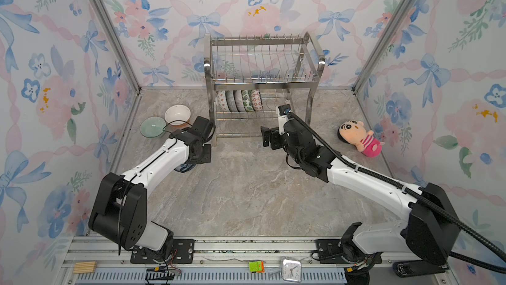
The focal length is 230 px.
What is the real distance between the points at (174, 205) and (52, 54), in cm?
62.6
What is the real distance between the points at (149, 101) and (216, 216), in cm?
66.9
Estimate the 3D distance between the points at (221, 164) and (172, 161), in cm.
42.8
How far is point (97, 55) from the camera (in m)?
0.923
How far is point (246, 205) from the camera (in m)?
0.853
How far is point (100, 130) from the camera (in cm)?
93.6
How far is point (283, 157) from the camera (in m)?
0.977
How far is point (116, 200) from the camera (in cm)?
49.0
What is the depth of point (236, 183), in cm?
90.5
